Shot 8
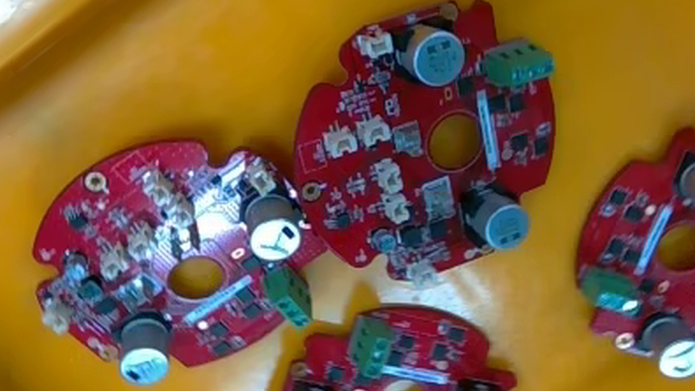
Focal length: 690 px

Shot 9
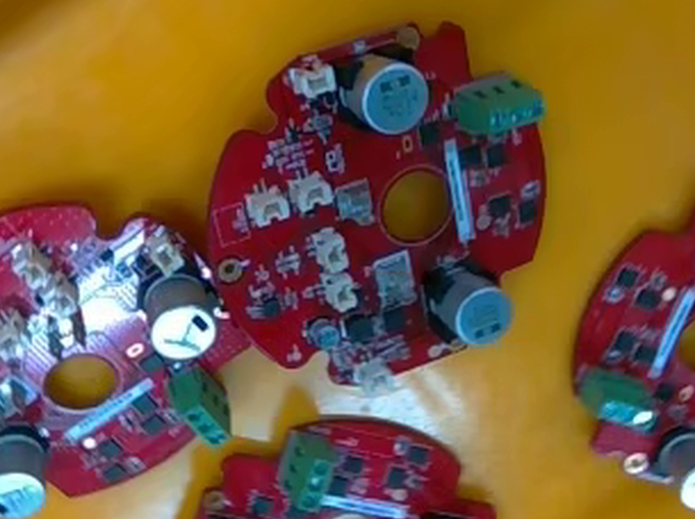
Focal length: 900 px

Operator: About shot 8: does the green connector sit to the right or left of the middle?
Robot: right
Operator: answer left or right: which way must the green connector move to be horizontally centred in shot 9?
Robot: left
